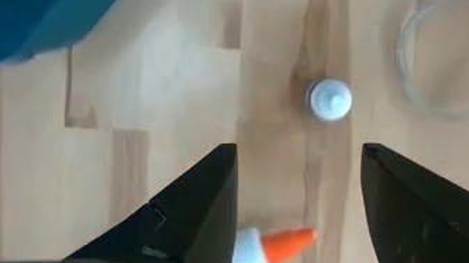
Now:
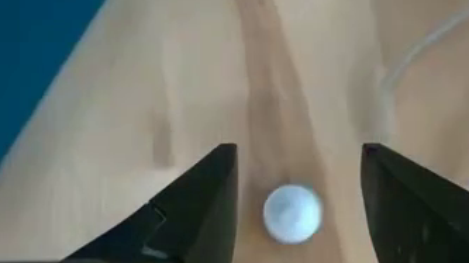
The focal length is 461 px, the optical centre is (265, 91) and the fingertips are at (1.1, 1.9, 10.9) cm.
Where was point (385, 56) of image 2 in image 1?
out of view
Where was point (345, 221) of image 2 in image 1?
[357, 117]
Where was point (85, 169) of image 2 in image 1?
[168, 36]
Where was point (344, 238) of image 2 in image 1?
[353, 128]
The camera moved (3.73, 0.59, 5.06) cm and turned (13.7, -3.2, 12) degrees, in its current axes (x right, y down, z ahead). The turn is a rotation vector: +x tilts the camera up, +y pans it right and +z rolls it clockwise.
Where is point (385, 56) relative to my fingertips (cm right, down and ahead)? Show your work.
Same point in image 1: out of view, so can't triangulate
Estimated depth: about 18.3 cm
Right of the camera = (x - centre x) * depth / focal length = (385 - 265) * 18.3 / 461 = 4.8 cm
Down from the camera = (y - centre y) * depth / focal length = (56 - 91) * 18.3 / 461 = -1.4 cm
From the fingertips = (right, down, depth) - fingertips = (4.8, -1.4, 18.3) - (1.1, 1.9, 10.9) = (3.7, -3.3, 7.4) cm
Would the fingertips close on that exact spot? no
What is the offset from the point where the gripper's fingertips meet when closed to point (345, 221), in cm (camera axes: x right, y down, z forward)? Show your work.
Same point in image 1: (357, 117)
Lens distortion: small
Without the rotation = (357, 117) rotated by (-13.7, 3.2, -12) degrees = (404, 208)
Shift in x = 404 - 345 = 59 px
Pixels from centre = 404 - 265 = 139 px
Depth = (focal length * move right - pixels from centre * move ahead) / shift = (461 * 3.73 - 139 * 5.06) / 59 = (1719.53 - 703.34) / 59 = 1016.19 / 59 = 17.2 cm
Right of the camera = (x - centre x) * depth / focal length = (345 - 265) * 17.2 / 461 = 3.0 cm
Down from the camera = (y - centre y) * depth / focal length = (221 - 91) * 17.2 / 461 = 4.9 cm
From the fingertips = (right, down, depth) - fingertips = (3.0, 4.9, 17.2) - (1.1, 1.9, 10.9) = (1.9, 3.0, 6.3) cm
Would the fingertips close on that exact spot? no
